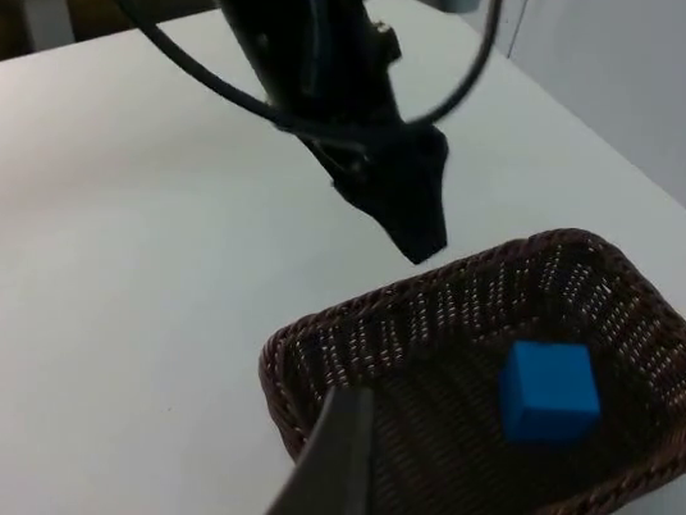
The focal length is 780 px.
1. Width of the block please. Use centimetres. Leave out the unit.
6.6
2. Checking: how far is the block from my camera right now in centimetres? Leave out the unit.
50.8
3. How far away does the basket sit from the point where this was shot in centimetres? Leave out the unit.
52.9
